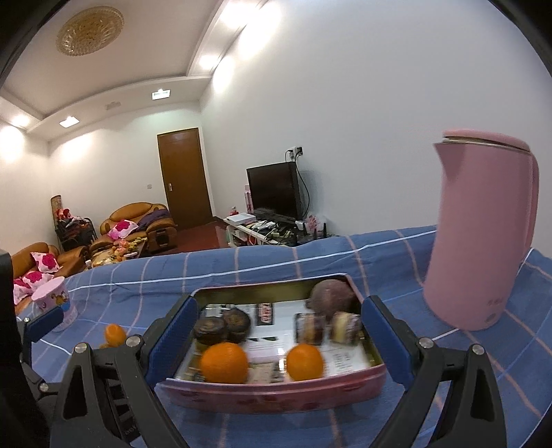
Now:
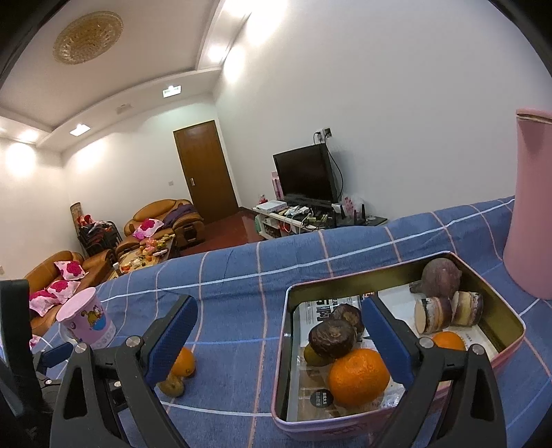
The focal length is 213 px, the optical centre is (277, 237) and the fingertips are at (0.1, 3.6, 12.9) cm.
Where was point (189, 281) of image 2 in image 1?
[135, 278]
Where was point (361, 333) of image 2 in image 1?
[243, 333]
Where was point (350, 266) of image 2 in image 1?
[254, 279]
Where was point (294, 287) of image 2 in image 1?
[200, 290]
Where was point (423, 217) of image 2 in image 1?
[336, 240]
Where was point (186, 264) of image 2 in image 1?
[135, 264]
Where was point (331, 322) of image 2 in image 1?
[211, 318]
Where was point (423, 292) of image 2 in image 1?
[312, 308]
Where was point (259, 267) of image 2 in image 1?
[185, 273]
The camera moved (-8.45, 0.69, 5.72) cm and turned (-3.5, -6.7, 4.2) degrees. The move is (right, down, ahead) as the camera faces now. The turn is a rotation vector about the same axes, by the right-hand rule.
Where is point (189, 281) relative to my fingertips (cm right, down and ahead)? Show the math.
Match in image 1: (135, 278)
Lens distortion: too large to triangulate
Depth by eye ≈ 29.5 cm
Right of the camera ≈ -13.3 cm
Down from the camera ≈ 6.6 cm
Offset = (right, down, depth) - fingertips = (-13.3, 6.6, 29.5) - (0.1, 3.6, 12.9) = (-13.4, 3.0, 16.6) cm
If I closed now, would that point be between the fingertips? no
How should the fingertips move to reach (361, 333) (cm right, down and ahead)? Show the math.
Match in image 1: (243, 333)
Lens distortion: too large to triangulate
Depth by eye ≈ 17.9 cm
Right of the camera ≈ 8.0 cm
Down from the camera ≈ 9.3 cm
Offset = (right, down, depth) - fingertips = (8.0, 9.3, 17.9) - (0.1, 3.6, 12.9) = (7.9, 5.7, 5.0) cm
If I closed now, would that point be between the fingertips? no
